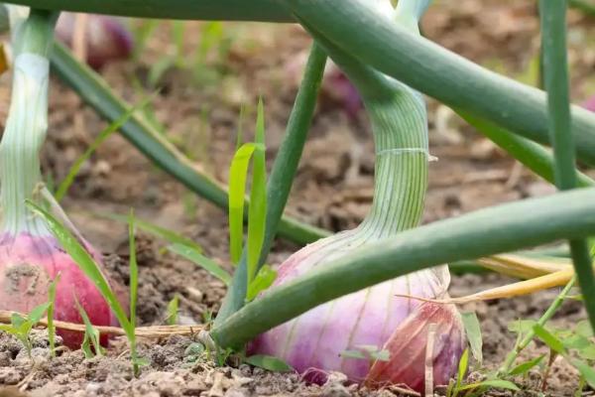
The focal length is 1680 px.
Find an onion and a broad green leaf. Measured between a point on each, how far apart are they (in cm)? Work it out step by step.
Onion: at (368, 324), depth: about 51.7 cm
Broad green leaf: at (258, 198), depth: about 52.5 cm
Difference in the image plane: about 5.2 cm
Depth difference = 52.5 - 51.7 = 0.8 cm
Straight-line distance = sqrt(difference in the image plane^2 + depth difference^2) = sqrt(5.2^2 + 0.8^2) = 5.3 cm
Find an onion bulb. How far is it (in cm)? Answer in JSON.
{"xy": [97, 38], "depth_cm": 101.4}
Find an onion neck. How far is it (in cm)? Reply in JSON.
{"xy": [399, 163], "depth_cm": 53.2}
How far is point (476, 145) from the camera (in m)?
1.024
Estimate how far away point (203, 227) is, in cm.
82.6
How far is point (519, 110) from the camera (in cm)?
47.7
